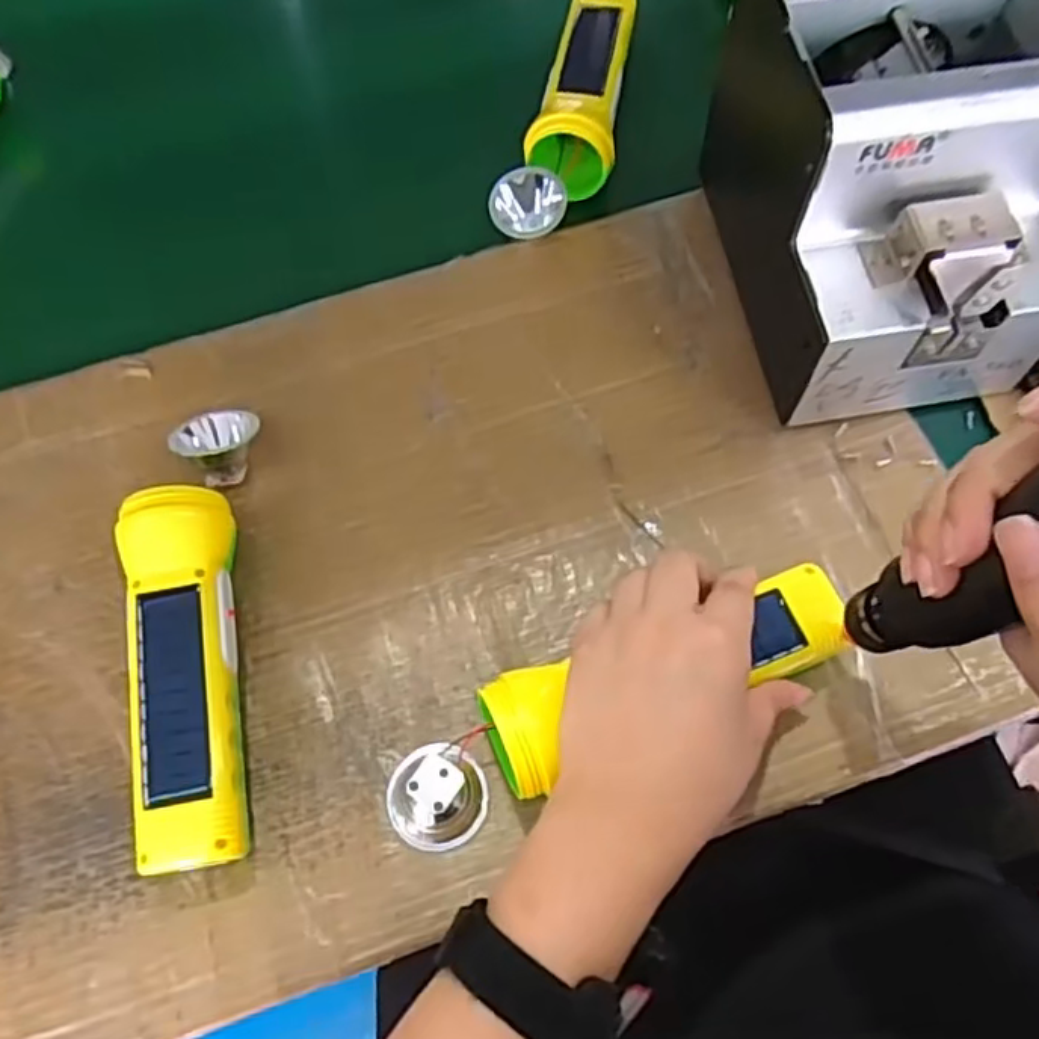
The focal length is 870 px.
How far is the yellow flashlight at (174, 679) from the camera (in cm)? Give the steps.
Endpoints: (171, 484), (191, 872)
True span: about 17.3 cm
Span in pixels = sqrt((191 - 171)^2 + (872 - 484)^2) = 389 px
Distance = focal length * true span / span in pixels = 870 * 17.3 / 389 = 38.7 cm
